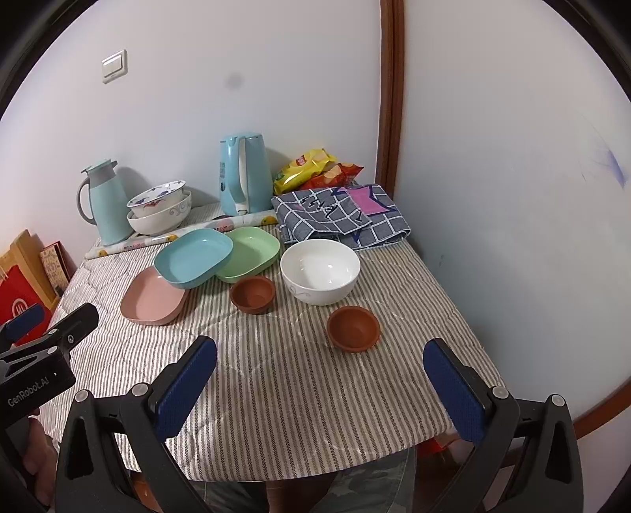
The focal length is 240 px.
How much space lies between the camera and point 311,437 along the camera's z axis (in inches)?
9.07

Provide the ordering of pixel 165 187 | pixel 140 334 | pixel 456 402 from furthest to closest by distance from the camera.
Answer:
pixel 165 187
pixel 140 334
pixel 456 402

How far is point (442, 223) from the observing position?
545 millimetres

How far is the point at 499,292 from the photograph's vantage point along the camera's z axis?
38.9 cm

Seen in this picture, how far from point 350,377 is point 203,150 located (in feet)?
2.20

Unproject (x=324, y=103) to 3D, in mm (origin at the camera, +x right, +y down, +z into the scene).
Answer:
(12, -476, 583)

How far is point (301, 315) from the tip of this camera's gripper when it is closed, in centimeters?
24.2

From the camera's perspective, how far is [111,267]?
0.44 m

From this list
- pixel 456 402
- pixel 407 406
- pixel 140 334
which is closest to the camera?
pixel 456 402

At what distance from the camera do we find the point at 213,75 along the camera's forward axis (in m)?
0.45

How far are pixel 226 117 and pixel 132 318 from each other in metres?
0.55

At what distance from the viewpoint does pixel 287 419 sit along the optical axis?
246 millimetres

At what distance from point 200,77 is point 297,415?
0.77 metres

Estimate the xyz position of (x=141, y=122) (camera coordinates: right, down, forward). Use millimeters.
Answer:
(-510, -418, 457)

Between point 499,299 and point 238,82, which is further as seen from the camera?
point 238,82

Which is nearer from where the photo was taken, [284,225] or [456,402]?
[456,402]

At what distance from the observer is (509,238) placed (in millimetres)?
346

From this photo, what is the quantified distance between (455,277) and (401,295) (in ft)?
0.76

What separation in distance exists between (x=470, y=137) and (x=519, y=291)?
31.8 centimetres

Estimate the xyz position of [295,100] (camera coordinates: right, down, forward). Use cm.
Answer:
(-6.9, -47.1, 55.8)

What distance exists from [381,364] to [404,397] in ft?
0.18

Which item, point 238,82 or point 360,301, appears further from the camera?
point 238,82

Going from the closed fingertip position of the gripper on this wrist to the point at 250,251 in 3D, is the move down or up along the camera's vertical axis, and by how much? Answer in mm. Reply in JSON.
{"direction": "up", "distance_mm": 71}

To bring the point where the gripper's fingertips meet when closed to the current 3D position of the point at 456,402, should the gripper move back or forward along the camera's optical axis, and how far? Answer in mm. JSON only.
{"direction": "back", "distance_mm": 58}

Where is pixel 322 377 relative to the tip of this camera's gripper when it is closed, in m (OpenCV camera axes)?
(0.001, 0.102, 0.160)

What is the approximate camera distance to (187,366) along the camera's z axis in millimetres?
77

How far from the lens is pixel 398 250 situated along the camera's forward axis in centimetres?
49.4
